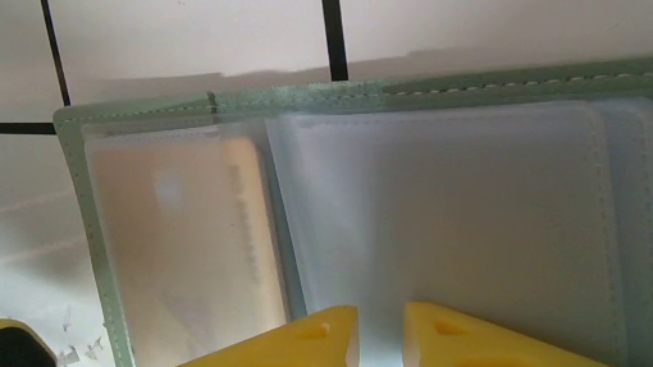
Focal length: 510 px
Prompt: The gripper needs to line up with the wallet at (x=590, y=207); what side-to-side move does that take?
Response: Right: 2.7 cm

